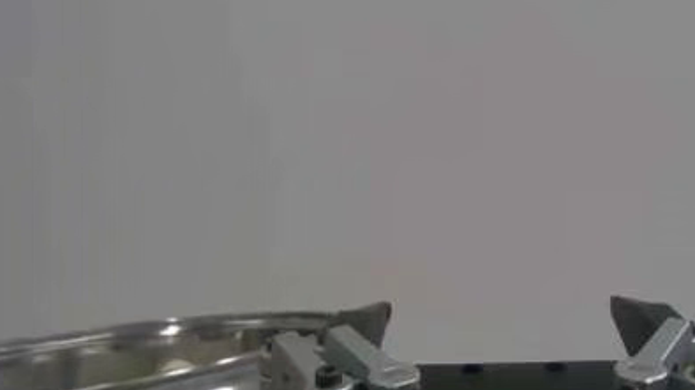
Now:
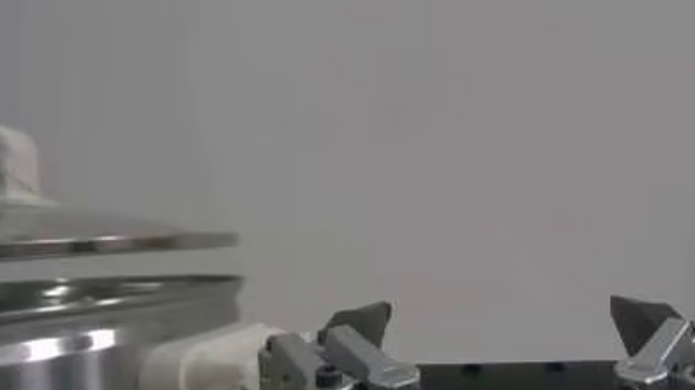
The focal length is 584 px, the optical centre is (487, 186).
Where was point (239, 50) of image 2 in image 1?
[308, 82]
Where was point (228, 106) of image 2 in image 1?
[301, 138]
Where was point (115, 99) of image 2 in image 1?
[197, 137]
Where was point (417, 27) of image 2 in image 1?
[479, 47]
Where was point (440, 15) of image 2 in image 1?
[502, 33]
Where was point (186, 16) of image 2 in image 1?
[257, 53]
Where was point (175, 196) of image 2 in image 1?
[256, 228]
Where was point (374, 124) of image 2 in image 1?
[443, 146]
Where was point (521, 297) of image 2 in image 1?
[599, 314]
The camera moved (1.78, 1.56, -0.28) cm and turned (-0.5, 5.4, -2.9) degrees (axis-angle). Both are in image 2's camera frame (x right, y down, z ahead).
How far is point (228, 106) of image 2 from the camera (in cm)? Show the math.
In image 1: (301, 138)
Lens distortion: small
Without the rotation = (301, 138) rotated by (0.5, -5.4, 2.9) degrees = (241, 120)
Disparity in y = 120 − 106 = 14 px
Pixels from centre = 120 − 186 = -66 px
Depth = (focal length × move down − pixels from centre × move ahead) / disparity = (584 × 1.56 − (-66) × (-0.28)) / 14 = (911.04 − 18.48) / 14 = 892.56 / 14 = 63.8 cm
